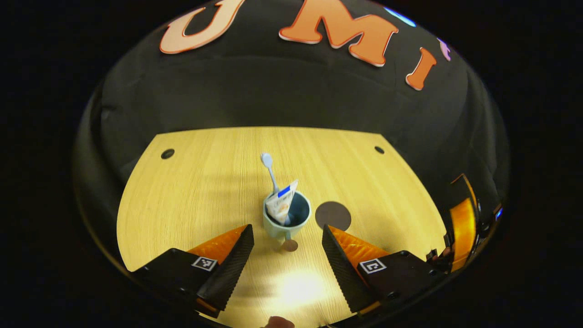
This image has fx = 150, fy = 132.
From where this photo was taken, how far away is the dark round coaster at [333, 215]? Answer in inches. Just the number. 13.3
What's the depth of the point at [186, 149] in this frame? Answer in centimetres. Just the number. 41.7
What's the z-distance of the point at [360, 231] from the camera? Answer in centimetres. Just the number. 31.3
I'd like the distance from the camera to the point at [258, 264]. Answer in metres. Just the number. 0.225
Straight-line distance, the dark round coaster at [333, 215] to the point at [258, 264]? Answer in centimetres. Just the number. 22.2
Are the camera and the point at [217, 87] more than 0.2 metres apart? Yes
